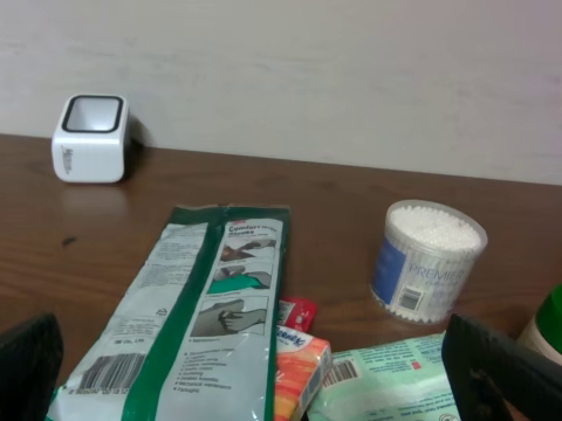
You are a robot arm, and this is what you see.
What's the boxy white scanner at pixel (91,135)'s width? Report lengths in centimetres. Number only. 9.2
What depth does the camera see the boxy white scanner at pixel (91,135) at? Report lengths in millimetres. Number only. 478
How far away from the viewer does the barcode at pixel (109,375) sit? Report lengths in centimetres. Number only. 22.5
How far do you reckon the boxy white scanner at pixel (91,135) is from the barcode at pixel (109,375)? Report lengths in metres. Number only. 0.338
